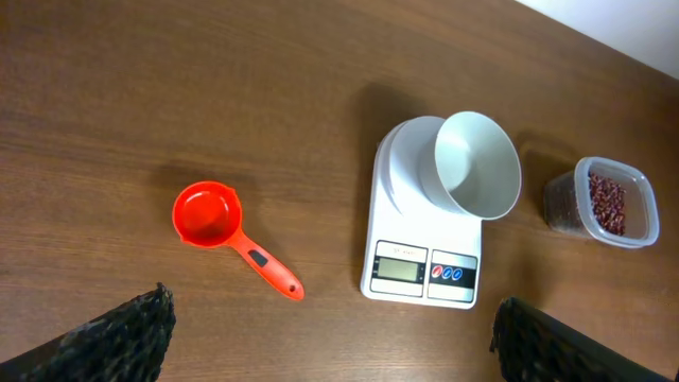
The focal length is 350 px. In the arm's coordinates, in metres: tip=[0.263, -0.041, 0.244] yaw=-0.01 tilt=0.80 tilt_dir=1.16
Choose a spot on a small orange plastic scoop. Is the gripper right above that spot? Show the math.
Small orange plastic scoop: pixel (206, 211)
Where the gripper would land: (233, 292)
Error right in the image ≈ -0.033 m
Error up in the image ≈ 0.072 m
Image right, in the arm's axes = (cos(yaw), sin(yaw)) = (cos(-0.01), sin(-0.01)) = (1.000, -0.010)
Image up, in the arm's axes = (-sin(yaw), cos(yaw)) = (0.010, 1.000)
Move = error right × image right + error up × image up = -0.033 × (1.000, -0.010) + 0.072 × (0.010, 1.000) = (-0.032, 0.072) m
New position = tip + move = (0.263, -0.041) + (-0.032, 0.072) = (0.231, 0.031) m
Length of the move = √((-0.032)² + 0.072²) = 0.079 m
Lined up (within 0.02 m)? 0.079 ≥ 0.02, so no
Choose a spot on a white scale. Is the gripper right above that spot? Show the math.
White scale: pixel (422, 247)
Where the gripper would land: (233, 292)
Error right in the image ≈ 0.201 m
Error up in the image ≈ 0.050 m
Image right, in the arm's axes = (cos(yaw), sin(yaw)) = (cos(-0.01), sin(-0.01)) = (1.000, -0.010)
Image up, in the arm's axes = (-sin(yaw), cos(yaw)) = (0.010, 1.000)
Move = error right × image right + error up × image up = 0.201 × (1.000, -0.010) + 0.050 × (0.010, 1.000) = (0.202, 0.048) m
New position = tip + move = (0.263, -0.041) + (0.202, 0.048) = (0.465, 0.007) m
Length of the move = √(0.202² + 0.048²) = 0.208 m
Lined up (within 0.02 m)? 0.208 ≥ 0.02, so no
